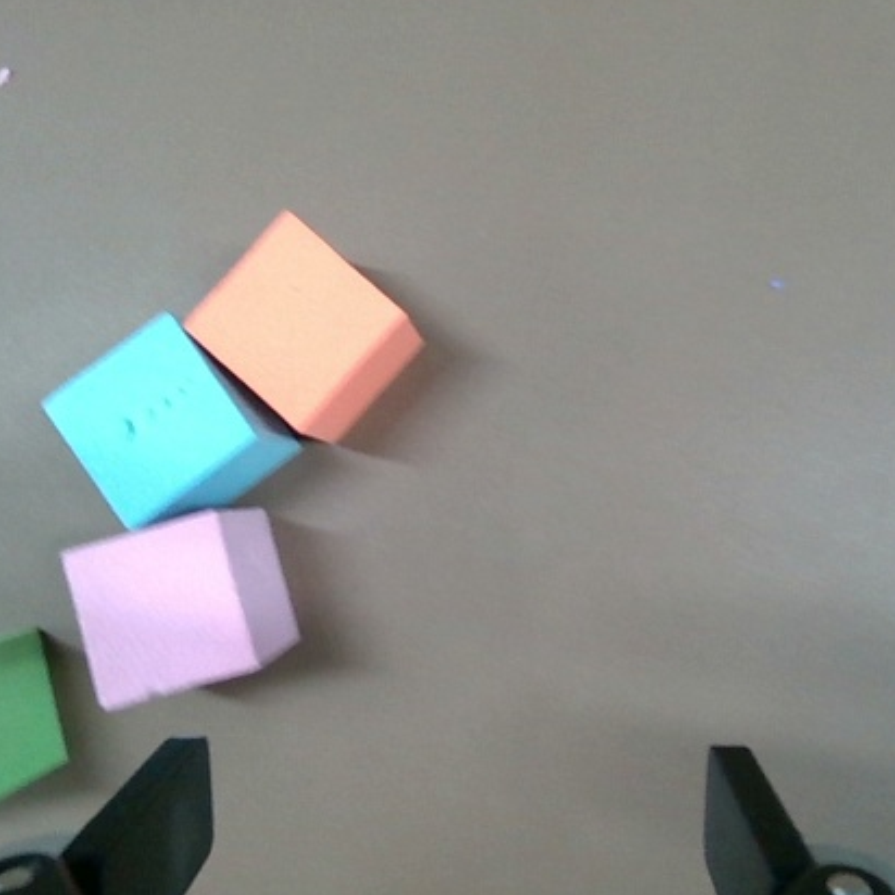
Q: If I tell someone standing where the camera is to look right of the light blue block near x=150, y=418 to find the orange block near x=296, y=320, is that correct advice?
A: Yes
Q: Going sideways from the right border of the picture to the light blue block near x=150, y=418, would the path cross the orange block near x=296, y=320's horizontal position?
A: Yes
Q: Suppose I mirror this picture across its horizontal axis. Would the purple block near x=181, y=600 then appear on the left or right?
A: Left
Q: The purple block near x=181, y=600 sits toward which compass direction, west or east, if this photo was taken with the camera level and looking south?
A: East
Q: If the robot must leave behind whichever item appears nearer the bottom of the photo, which of the orange block near x=296, y=320 or the purple block near x=181, y=600 does it take?
A: The orange block
